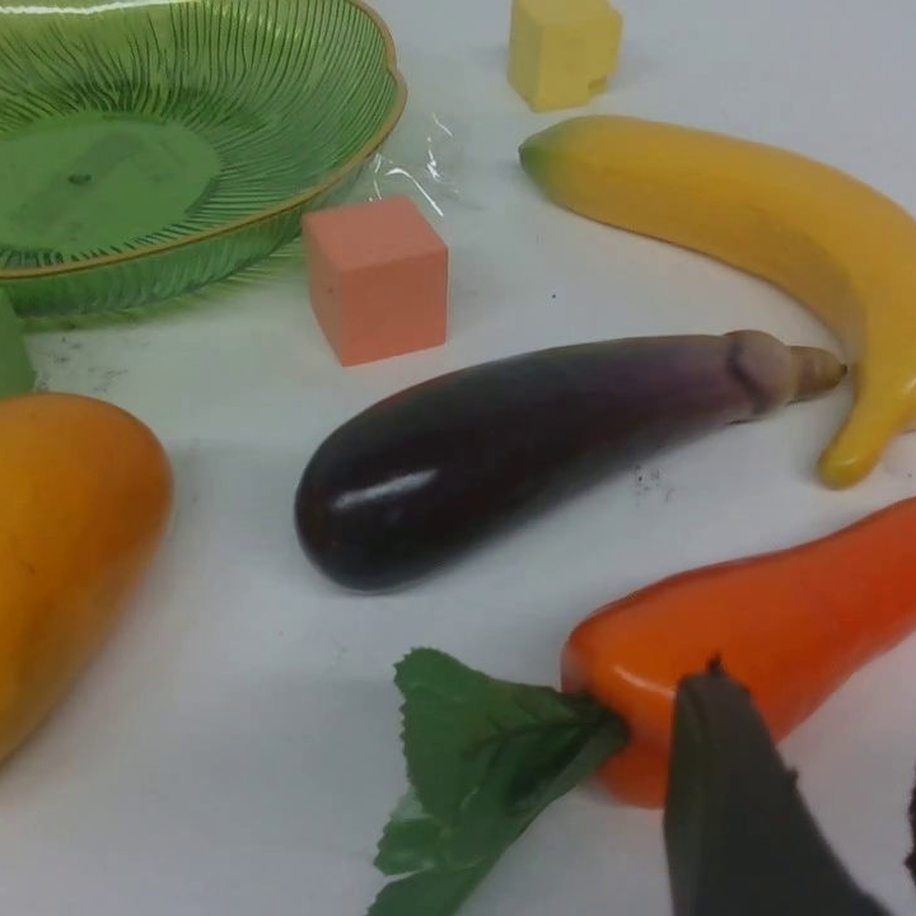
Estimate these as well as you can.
To push the banana off the nearer of the photo's left and right edges, which side of it do I poke, left or right?
A) right
B) left
=> B
Suppose the plate seen at (71, 150) moved straight down the image without any sideways drift. Would it end up in the left half of the frame?
A) no
B) yes
=> B
To keep the pink cube seen at (377, 249) from colliding with the banana, which sideways direction in the image should it not be moved, left or right?
A) left
B) right
=> B
If each object's y is its pixel distance from the top edge of the image, which is nearer zero, the banana or the red-orange pepper seen at (795, 612)?
A) the red-orange pepper
B) the banana
=> B
For which would a laser rangefinder at the camera measure a longer light flight time: the red-orange pepper seen at (795, 612) or the banana?
A) the red-orange pepper
B) the banana
=> B
Pushing a blind up over this picture from the bottom, which disappears first: the red-orange pepper seen at (795, 612) or the pink cube seen at (377, 249)?
A) the pink cube
B) the red-orange pepper
=> B
